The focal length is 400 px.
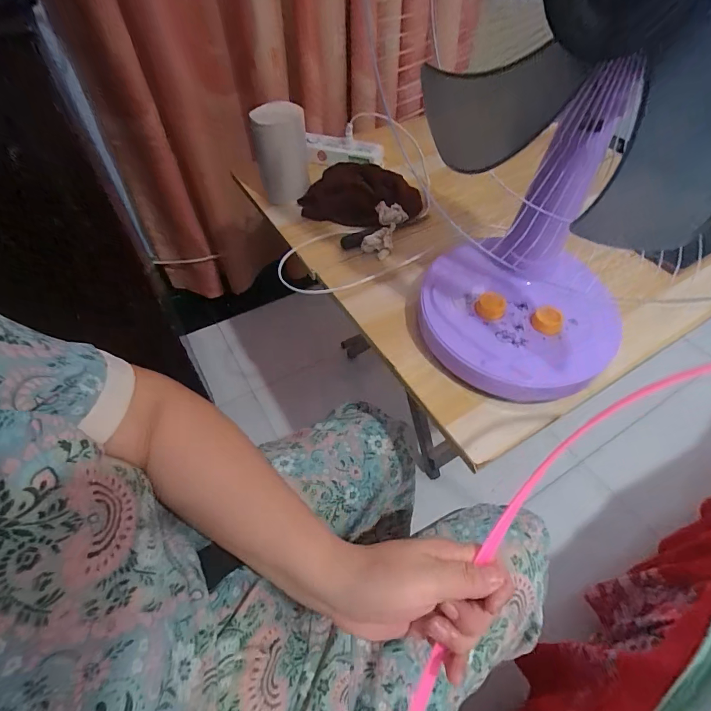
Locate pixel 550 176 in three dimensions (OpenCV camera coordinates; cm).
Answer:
(17.6, -16.2, 35.8)

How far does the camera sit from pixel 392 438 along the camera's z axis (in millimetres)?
551

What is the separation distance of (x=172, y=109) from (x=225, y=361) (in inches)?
24.85

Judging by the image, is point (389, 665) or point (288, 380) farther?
point (288, 380)

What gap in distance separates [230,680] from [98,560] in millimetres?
129

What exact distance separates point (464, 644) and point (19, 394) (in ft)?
1.04

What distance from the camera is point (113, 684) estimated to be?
19.5cm

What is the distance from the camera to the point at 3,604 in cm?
18.5

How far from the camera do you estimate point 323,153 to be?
2.408 ft

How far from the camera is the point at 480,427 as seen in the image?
42.2 centimetres

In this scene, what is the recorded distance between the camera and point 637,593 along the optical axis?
64.6cm

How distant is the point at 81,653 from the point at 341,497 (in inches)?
12.56

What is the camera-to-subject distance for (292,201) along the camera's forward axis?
2.254ft

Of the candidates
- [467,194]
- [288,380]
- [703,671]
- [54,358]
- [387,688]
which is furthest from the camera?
[288,380]

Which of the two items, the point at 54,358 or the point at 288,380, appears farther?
the point at 288,380

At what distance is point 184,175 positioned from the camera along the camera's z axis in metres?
0.98

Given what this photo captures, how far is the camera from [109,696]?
0.19 m

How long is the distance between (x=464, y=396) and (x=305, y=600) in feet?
0.88

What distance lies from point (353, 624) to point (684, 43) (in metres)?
0.41

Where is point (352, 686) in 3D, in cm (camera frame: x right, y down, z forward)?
(-0.2, 26.4, 31.7)

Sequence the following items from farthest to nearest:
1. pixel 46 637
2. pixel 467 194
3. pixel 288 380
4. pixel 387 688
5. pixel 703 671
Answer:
pixel 288 380
pixel 467 194
pixel 703 671
pixel 387 688
pixel 46 637

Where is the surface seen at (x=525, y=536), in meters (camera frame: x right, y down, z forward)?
(0.173, 0.184, 0.402)

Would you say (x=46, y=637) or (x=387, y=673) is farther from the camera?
(x=387, y=673)
